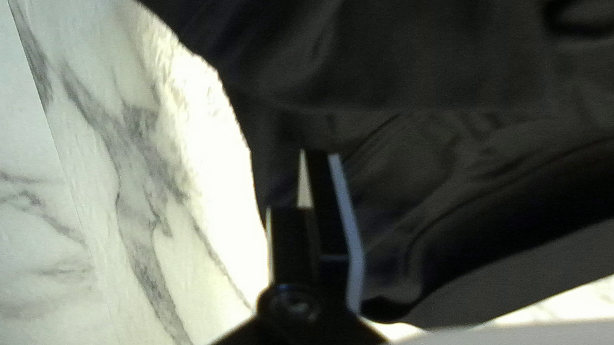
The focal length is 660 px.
Query: Estimate how far the point at (110, 244) lies from the point at (451, 314) in the physical scene. I need it in centimetres.
Result: 17.2
Query: The point at (114, 239) is how far from the point at (497, 178) (centimetres)?
Result: 18.8
Query: what depth is the point at (343, 152) at
I need it in centimetres.
Result: 27.5
Query: Depth to the point at (451, 314), please. I need it in centimetres.
Result: 30.4
Query: How much distance lies between the point at (315, 140) and the point at (343, 152), point to point (centimetres)?
Result: 1.3
Query: What's the range from the camera to the point at (487, 132) (centimetres)?
Result: 26.7
Query: Give the depth of the point at (497, 178) relative to the camera. I need it in centimetres.
Result: 27.7
